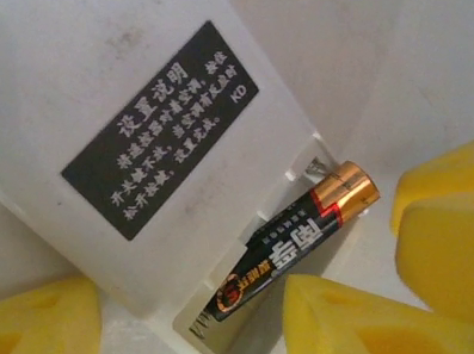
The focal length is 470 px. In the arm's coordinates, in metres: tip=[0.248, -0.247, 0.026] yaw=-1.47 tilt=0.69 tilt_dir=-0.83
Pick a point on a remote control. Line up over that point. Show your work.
Remote control: pixel (28, 6)
Going straight down, the gripper lands at: (189, 299)
Gap right in the picture ≈ -0.033 m
Gap up in the picture ≈ 0.054 m
Picture right, in the arm's axes = (cos(yaw), sin(yaw)) = (cos(-1.47), sin(-1.47)) = (0.101, -0.995)
Picture up, in the arm's axes = (-sin(yaw), cos(yaw)) = (0.995, 0.101)
Move = gap right * picture right + gap up * picture up = -0.033 * (0.101, -0.995) + 0.054 * (0.995, 0.101) = (0.050, 0.038) m
Goal = tip + move = (0.248, -0.247) + (0.050, 0.038) = (0.298, -0.209) m
Length of the move = sqrt(0.050^2 + 0.038^2) = 0.063 m
Lined up before the move (within 0.02 m)? 0.063 >= 0.02, so no
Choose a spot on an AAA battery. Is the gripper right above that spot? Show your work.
AAA battery: pixel (295, 246)
Going straight down, the gripper lands at: (189, 299)
Gap right in the picture ≈ 0.021 m
Gap up in the picture ≈ 0.009 m
Picture right, in the arm's axes = (cos(yaw), sin(yaw)) = (cos(-1.47), sin(-1.47)) = (0.101, -0.995)
Picture up, in the arm's axes = (-sin(yaw), cos(yaw)) = (0.995, 0.101)
Move = gap right * picture right + gap up * picture up = 0.021 * (0.101, -0.995) + 0.009 * (0.995, 0.101) = (0.011, -0.020) m
Goal = tip + move = (0.248, -0.247) + (0.011, -0.020) = (0.259, -0.267) m
Length of the move = sqrt(0.011^2 + (-0.020)^2) = 0.023 m
Lined up (within 0.02 m)? 0.023 >= 0.02, so no
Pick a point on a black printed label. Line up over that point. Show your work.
Black printed label: pixel (159, 131)
Going straight down, the gripper lands at: (189, 299)
Gap right in the picture ≈ -0.012 m
Gap up in the picture ≈ 0.034 m
Picture right, in the arm's axes = (cos(yaw), sin(yaw)) = (cos(-1.47), sin(-1.47)) = (0.101, -0.995)
Picture up, in the arm's axes = (-sin(yaw), cos(yaw)) = (0.995, 0.101)
Move = gap right * picture right + gap up * picture up = -0.012 * (0.101, -0.995) + 0.034 * (0.995, 0.101) = (0.033, 0.015) m
Goal = tip + move = (0.248, -0.247) + (0.033, 0.015) = (0.281, -0.232) m
Length of the move = sqrt(0.033^2 + 0.015^2) = 0.036 m
Lined up before the move (within 0.02 m)? 0.036 >= 0.02, so no
